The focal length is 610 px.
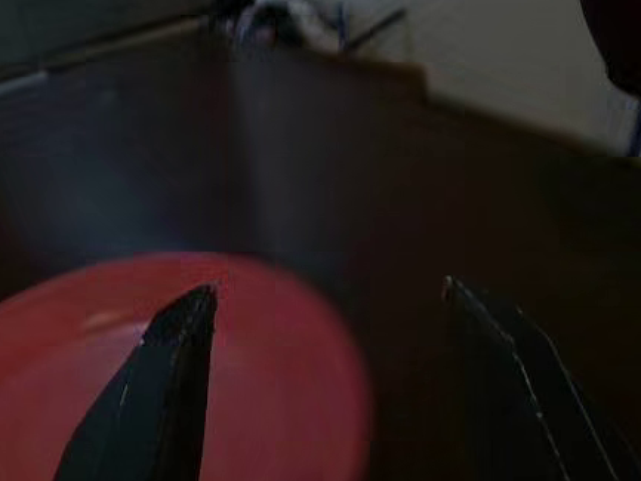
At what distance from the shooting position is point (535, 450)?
76 mm

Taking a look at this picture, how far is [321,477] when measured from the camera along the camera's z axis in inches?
7.96

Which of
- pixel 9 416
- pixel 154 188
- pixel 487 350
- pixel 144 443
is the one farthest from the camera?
pixel 154 188

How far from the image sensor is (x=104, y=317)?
282 millimetres

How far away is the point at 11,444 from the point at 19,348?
0.049m

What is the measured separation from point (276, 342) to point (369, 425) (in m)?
0.056

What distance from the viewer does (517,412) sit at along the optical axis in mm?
81

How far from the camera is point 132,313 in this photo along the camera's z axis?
0.927 ft

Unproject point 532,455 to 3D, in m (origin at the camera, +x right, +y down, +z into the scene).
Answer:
(0.026, 0.026, 0.076)

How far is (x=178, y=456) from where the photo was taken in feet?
0.252

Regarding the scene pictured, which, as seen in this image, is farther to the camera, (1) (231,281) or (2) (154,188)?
(2) (154,188)

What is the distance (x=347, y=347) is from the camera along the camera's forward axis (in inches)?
9.49

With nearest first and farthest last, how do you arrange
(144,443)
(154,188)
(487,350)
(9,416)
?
(144,443) → (487,350) → (9,416) → (154,188)

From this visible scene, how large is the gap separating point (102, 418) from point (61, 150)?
463 mm

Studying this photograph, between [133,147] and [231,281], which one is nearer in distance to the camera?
[231,281]

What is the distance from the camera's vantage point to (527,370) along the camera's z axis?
0.267ft

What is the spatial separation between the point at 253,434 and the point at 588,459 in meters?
0.168

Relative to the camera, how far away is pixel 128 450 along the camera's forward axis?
0.227ft

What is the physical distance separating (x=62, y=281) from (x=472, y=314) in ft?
0.815

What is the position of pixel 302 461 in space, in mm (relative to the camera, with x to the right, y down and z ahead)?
(-6, 76, 209)

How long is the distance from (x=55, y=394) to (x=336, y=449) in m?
0.127

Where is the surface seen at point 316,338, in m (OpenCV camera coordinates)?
(-0.002, 0.040, 0.249)

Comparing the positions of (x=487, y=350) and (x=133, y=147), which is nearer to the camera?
(x=487, y=350)
